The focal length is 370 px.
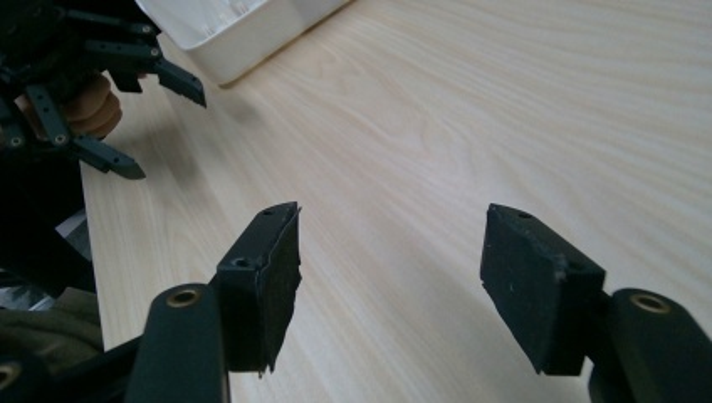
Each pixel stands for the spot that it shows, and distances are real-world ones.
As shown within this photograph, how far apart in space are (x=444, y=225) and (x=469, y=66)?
13.4 centimetres

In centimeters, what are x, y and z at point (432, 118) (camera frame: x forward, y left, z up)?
(24.6, -5.2, 5.6)

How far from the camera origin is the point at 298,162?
0.878ft

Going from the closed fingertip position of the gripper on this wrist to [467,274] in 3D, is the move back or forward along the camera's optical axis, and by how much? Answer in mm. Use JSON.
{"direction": "forward", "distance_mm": 66}

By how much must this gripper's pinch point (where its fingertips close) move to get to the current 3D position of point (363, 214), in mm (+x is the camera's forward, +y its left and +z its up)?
(108, 4, -1)

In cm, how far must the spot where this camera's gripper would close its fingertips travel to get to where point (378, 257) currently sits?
9.1

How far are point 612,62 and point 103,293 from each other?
37.2cm

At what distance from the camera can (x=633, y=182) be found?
17.7 centimetres

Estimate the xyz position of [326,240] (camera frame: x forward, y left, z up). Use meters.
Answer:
(0.218, 0.017, -0.024)

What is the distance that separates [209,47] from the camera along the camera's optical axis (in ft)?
1.07

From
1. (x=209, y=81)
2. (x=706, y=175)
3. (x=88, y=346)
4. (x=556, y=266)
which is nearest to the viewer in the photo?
(x=556, y=266)

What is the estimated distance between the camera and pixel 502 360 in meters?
0.15

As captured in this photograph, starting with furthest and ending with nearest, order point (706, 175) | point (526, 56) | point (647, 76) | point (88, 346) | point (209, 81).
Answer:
point (209, 81), point (88, 346), point (526, 56), point (647, 76), point (706, 175)

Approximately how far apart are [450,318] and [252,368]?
0.386ft

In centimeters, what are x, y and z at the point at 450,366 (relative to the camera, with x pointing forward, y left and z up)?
(15.8, -4.1, -7.2)

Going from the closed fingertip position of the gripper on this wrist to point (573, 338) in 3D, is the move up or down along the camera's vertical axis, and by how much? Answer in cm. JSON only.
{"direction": "down", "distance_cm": 2.1}

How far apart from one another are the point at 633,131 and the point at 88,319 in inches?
18.04

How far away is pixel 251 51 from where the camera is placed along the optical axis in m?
0.35

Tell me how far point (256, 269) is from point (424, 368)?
0.396 feet

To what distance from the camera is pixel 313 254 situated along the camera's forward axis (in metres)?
0.22

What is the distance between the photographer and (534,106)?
0.732 ft

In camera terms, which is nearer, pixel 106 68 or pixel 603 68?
pixel 603 68

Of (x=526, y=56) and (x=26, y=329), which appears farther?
(x=26, y=329)

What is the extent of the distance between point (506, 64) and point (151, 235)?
28.8 centimetres

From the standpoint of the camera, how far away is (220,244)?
0.811 feet

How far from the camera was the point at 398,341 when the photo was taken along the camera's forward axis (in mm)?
171

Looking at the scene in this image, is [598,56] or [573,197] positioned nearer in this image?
[573,197]
